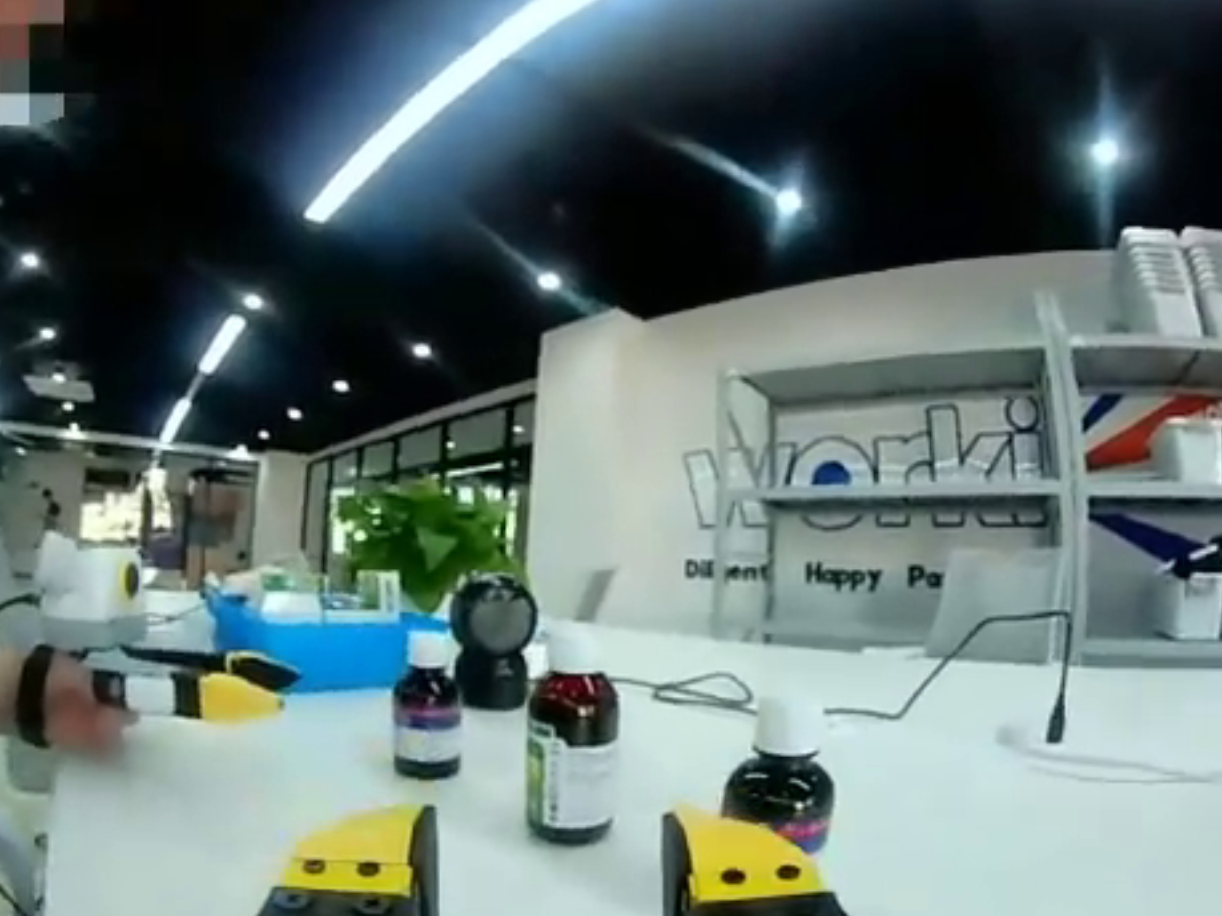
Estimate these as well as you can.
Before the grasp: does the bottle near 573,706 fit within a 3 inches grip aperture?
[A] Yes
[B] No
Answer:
A
